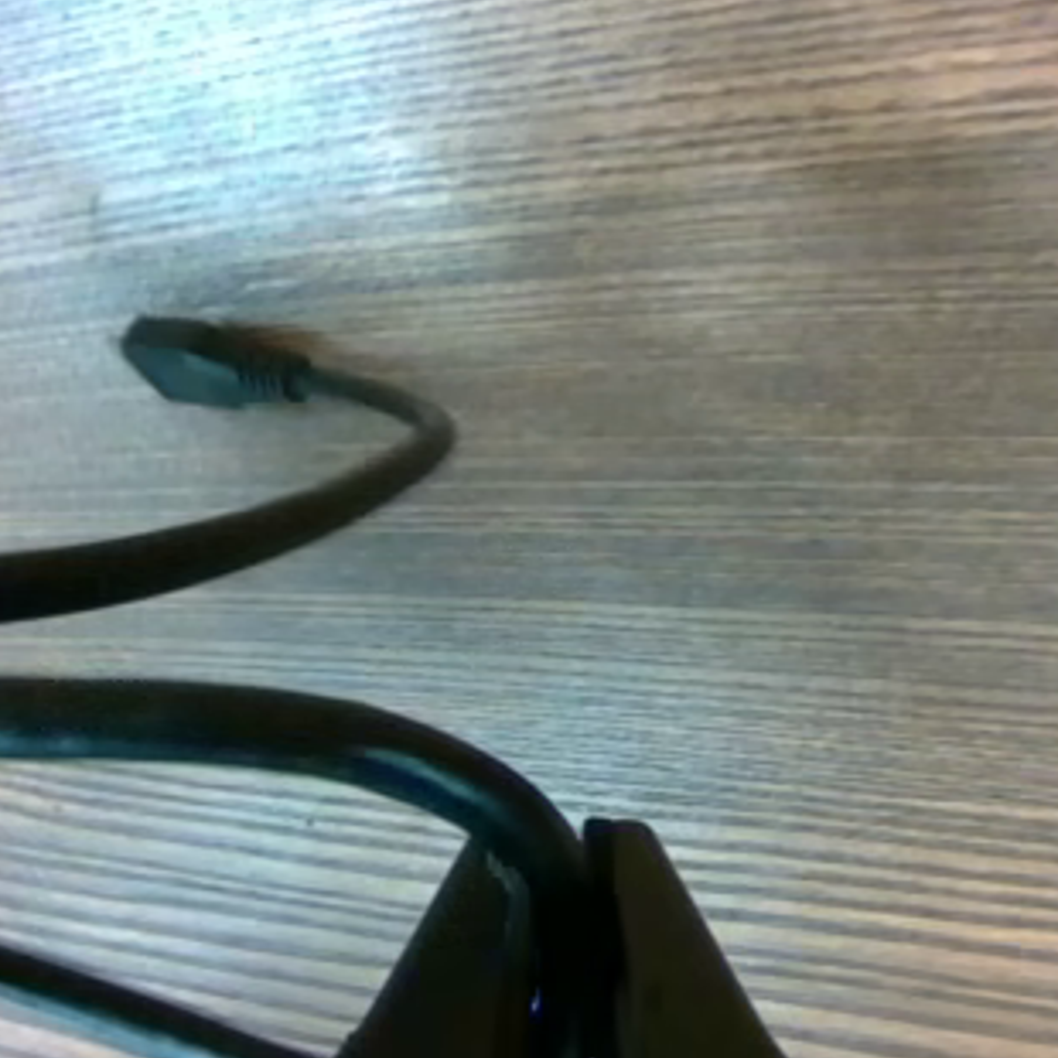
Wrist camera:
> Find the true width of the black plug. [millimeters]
18 millimetres
